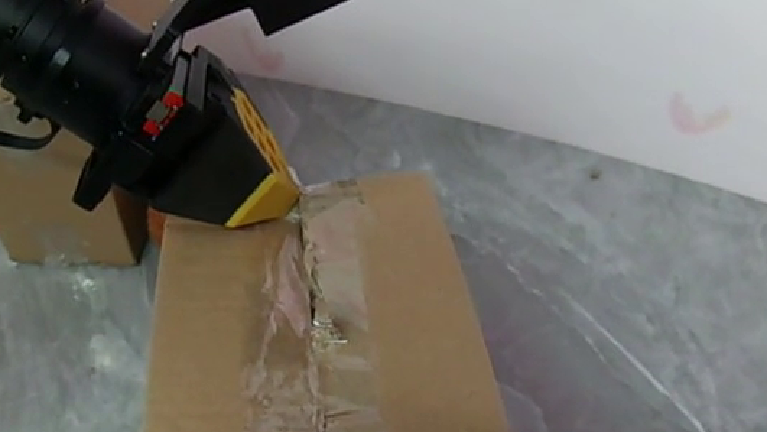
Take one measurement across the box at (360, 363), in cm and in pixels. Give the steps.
Physical size ≈ 13.3 cm
Edges: (148, 378), (487, 355)
Size in pixels = √((487 − 148)² + (378 − 355)²) = 340 px
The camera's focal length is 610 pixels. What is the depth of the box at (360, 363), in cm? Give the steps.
Distance = focal length × physical size ÷ size in pixels = 610 × 13.3 ÷ 340 = 23.9 cm
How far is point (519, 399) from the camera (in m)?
0.38
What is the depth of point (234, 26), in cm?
69.2
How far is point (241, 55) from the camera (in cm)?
71.3
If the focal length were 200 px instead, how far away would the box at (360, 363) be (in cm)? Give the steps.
Distance = focal length × physical size ÷ size in pixels = 200 × 13.3 ÷ 340 = 7.8 cm
